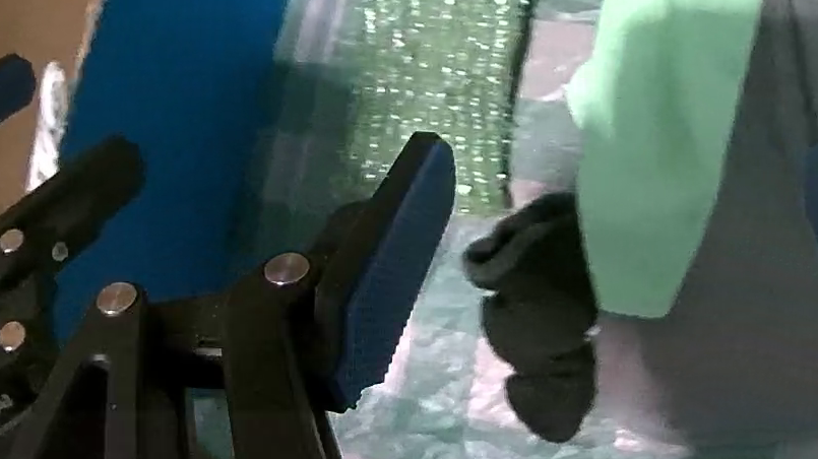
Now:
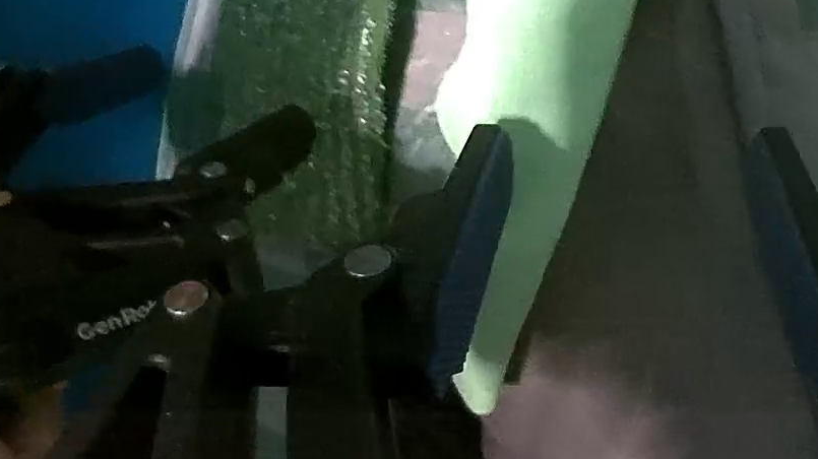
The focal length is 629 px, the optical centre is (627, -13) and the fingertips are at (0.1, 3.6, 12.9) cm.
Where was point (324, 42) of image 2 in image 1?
[454, 41]
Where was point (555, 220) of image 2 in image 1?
[703, 196]
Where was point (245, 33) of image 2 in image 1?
[373, 30]
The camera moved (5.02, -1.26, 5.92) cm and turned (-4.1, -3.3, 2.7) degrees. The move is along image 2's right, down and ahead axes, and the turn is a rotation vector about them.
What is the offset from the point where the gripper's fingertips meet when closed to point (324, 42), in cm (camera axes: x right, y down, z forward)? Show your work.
Match in image 1: (454, 41)
Lens distortion: too large to triangulate
Depth by eye ≈ 20.3 cm
Right of the camera ≈ -10.7 cm
Down from the camera ≈ 1.9 cm
Offset = (right, down, depth) - fingertips = (-10.7, 1.9, 20.3) - (0.1, 3.6, 12.9) = (-10.8, -1.7, 7.4) cm
If I closed now, would that point be between the fingertips? no
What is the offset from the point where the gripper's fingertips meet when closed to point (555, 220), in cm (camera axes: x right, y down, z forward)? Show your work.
Match in image 1: (703, 196)
Lens distortion: small
Corrected for the turn = (703, 196) rotated by (4.1, 3.3, -2.7) degrees = (747, 144)
Parallax in x = 747 - 555 = 192 px
Pixels from centre = 747 - 627 = 120 px
Depth = (focal length × move right - pixels from centre × move ahead) / parallax = (629 × 5.02 - 120 × 5.92) / 192 = (3157.58 - 710.4) / 192 = 2447.18 / 192 = 12.7 cm
Right of the camera ≈ -1.6 cm
Down from the camera ≈ 5.0 cm
Offset = (right, down, depth) - fingertips = (-1.6, 5.0, 12.7) - (0.1, 3.6, 12.9) = (-1.7, 1.4, -0.2) cm
If I closed now, would that point be between the fingertips? maybe
